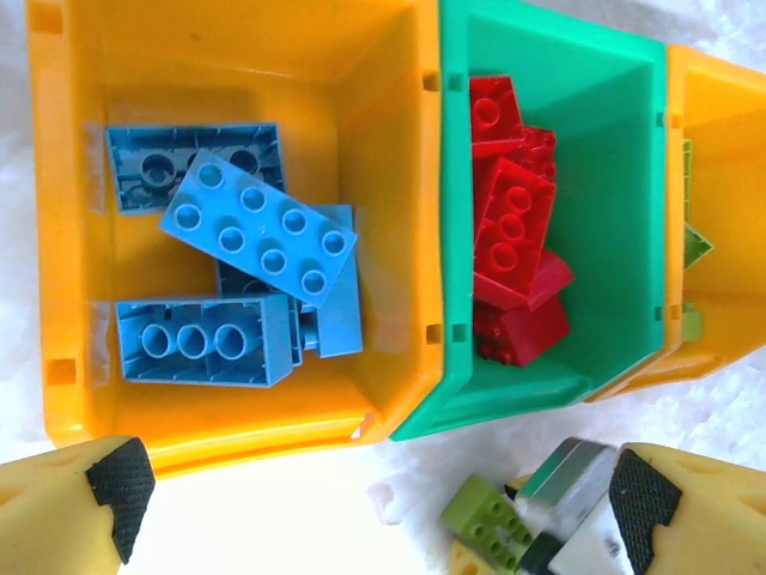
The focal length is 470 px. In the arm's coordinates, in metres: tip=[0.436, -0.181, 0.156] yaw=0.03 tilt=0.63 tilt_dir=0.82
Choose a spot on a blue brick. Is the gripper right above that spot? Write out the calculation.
Blue brick: pixel (232, 340)
Spot straight below the gripper: (274, 384)
Error right in the image: about -0.013 m
Error up in the image: about 0.014 m
Image right, in the arm's axes = (cos(yaw), sin(yaw)) = (cos(0.03), sin(0.03)) = (1.000, 0.030)
Image up, in the arm's axes = (-sin(yaw), cos(yaw)) = (-0.030, 1.000)
Move = error right * image right + error up * image up = -0.013 * (1.000, 0.030) + 0.014 * (-0.030, 1.000) = (-0.013, 0.014) m
Target = tip + move = (0.436, -0.181) + (-0.013, 0.014) = (0.423, -0.167) m
Length of the move = sqrt((-0.013)^2 + 0.014^2) = 0.019 m
Lined up (within 0.02 m)? 0.019 < 0.02, so yes
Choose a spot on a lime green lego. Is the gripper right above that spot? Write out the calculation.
Lime green lego: pixel (480, 515)
Spot straight below the gripper: (274, 384)
Error right in the image: about 0.124 m
Error up in the image: about -0.092 m
Image right, in the arm's axes = (cos(yaw), sin(yaw)) = (cos(0.03), sin(0.03)) = (1.000, 0.030)
Image up, in the arm's axes = (-sin(yaw), cos(yaw)) = (-0.030, 1.000)
Move = error right * image right + error up * image up = 0.124 * (1.000, 0.030) + (-0.092) * (-0.030, 1.000) = (0.127, -0.088) m
Target = tip + move = (0.436, -0.181) + (0.127, -0.088) = (0.563, -0.269) m
Length of the move = sqrt(0.127^2 + (-0.088)^2) = 0.155 m
Lined up (within 0.02 m)? 0.155 >= 0.02, so no
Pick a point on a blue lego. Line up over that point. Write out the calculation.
Blue lego: pixel (224, 212)
Spot straight below the gripper: (274, 384)
Error right in the image: about -0.016 m
Error up in the image: about 0.060 m
Image right, in the arm's axes = (cos(yaw), sin(yaw)) = (cos(0.03), sin(0.03)) = (1.000, 0.030)
Image up, in the arm's axes = (-sin(yaw), cos(yaw)) = (-0.030, 1.000)
Move = error right * image right + error up * image up = -0.016 * (1.000, 0.030) + 0.060 * (-0.030, 1.000) = (-0.018, 0.060) m
Target = tip + move = (0.436, -0.181) + (-0.018, 0.060) = (0.418, -0.121) m
Length of the move = sqrt((-0.018)^2 + 0.060^2) = 0.063 m
Lined up already (within 0.02 m)? 0.063 >= 0.02, so no
